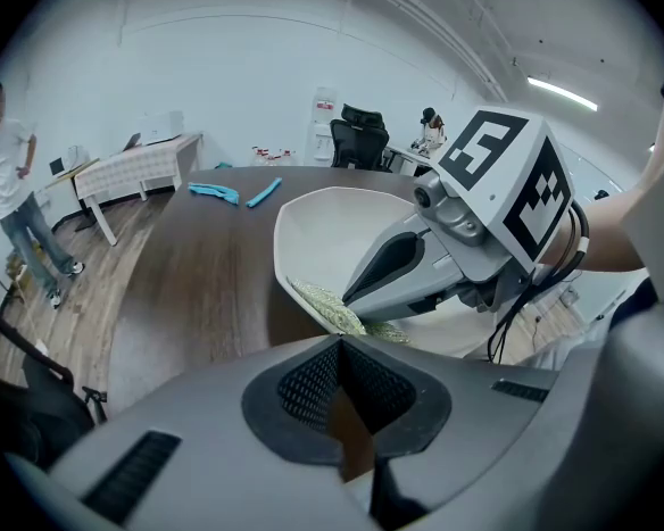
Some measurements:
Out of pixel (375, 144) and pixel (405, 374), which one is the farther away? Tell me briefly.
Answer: Pixel (375, 144), by depth.
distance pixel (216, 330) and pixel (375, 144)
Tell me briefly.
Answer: Around 1738mm.
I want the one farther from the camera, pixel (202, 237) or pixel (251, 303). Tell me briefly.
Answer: Farther: pixel (202, 237)
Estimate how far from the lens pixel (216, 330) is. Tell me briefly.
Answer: 183mm, roughly.
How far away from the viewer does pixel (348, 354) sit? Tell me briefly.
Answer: Close to 98mm.
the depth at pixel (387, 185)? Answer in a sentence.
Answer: It's 659mm away.
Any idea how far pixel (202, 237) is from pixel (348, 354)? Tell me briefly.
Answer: Close to 330mm.
